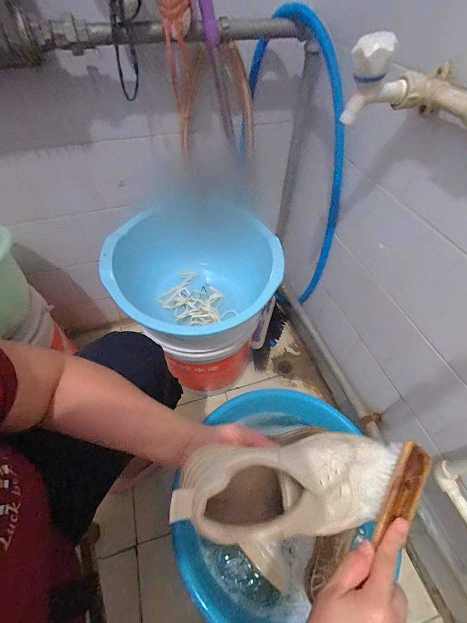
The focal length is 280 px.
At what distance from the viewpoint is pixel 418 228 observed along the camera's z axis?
0.477 metres

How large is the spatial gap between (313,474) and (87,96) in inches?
27.00

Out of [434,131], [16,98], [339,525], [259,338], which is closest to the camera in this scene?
[339,525]

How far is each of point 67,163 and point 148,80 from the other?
260 millimetres

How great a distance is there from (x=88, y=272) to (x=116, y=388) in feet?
1.935

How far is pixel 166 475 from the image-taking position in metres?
0.708

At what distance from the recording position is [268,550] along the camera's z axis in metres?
0.589

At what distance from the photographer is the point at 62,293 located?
2.819 feet

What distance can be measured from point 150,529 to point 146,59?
950 mm

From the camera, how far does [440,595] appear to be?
0.598m

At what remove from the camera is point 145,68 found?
0.463 m

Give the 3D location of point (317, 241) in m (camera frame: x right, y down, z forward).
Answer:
(0.233, -0.195, 0.780)

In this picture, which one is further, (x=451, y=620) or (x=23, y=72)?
(x=451, y=620)

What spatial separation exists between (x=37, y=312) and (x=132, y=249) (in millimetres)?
271

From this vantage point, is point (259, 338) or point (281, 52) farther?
point (259, 338)

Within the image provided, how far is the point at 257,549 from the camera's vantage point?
0.593 metres

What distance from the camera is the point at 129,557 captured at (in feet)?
2.088

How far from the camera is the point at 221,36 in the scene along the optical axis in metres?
0.466

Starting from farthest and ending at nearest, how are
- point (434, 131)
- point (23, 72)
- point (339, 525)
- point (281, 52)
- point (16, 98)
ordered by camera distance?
1. point (281, 52)
2. point (16, 98)
3. point (23, 72)
4. point (434, 131)
5. point (339, 525)

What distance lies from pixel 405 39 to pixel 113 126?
71.4 centimetres

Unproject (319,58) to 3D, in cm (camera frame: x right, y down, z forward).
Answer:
(16.3, -47.6, 52.8)

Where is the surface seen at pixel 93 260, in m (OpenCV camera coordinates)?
(-0.392, -0.142, 0.786)
